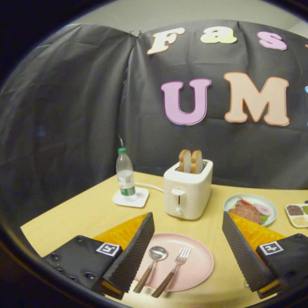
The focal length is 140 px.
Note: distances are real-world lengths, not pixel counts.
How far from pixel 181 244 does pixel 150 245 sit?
84 millimetres

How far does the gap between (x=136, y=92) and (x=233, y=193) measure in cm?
91.7

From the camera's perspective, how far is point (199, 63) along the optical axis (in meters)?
0.619

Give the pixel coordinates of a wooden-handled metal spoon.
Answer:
(151,262)

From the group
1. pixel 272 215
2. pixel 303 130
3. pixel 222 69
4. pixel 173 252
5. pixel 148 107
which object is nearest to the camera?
pixel 173 252

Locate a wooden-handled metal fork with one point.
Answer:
(173, 271)

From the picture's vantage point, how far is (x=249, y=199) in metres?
0.436

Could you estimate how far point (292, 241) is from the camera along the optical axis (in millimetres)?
36

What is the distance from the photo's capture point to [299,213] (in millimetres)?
248

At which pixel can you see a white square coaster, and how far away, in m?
(130,198), 0.540 m

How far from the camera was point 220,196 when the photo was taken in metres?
0.526

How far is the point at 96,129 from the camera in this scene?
35.89 inches

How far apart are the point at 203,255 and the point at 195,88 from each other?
2.750 ft

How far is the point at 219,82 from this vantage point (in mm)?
595

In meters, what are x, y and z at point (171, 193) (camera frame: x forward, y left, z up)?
(0.408, -0.048, -0.139)

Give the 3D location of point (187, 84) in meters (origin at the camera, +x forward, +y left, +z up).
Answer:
(0.696, -0.161, 0.463)

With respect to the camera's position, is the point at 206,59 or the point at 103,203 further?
the point at 206,59

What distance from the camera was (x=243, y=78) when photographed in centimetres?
51.7

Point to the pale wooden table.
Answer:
[65, 217]

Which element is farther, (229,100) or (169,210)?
(229,100)

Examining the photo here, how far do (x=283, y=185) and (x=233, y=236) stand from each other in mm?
782
